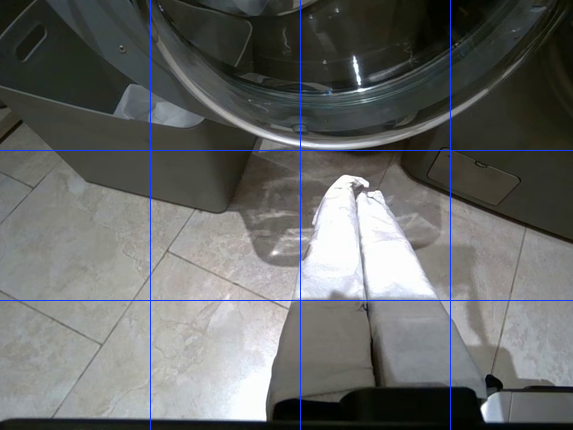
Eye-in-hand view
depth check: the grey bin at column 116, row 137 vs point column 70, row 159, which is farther Point column 70, row 159, by depth.
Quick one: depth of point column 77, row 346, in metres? I'd say 0.747 metres.
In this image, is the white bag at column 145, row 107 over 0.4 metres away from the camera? Yes
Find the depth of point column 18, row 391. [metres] I'd say 0.716 metres.
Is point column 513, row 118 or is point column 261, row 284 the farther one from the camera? I'd go with point column 261, row 284.
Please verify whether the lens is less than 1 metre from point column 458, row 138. Yes
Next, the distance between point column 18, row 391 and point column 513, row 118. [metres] ~0.969 metres
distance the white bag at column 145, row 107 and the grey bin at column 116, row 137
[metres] Close to 0.115 metres.
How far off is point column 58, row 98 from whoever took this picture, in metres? 0.791 metres from the camera.
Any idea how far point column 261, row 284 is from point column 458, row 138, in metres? Looks like 0.474 metres.
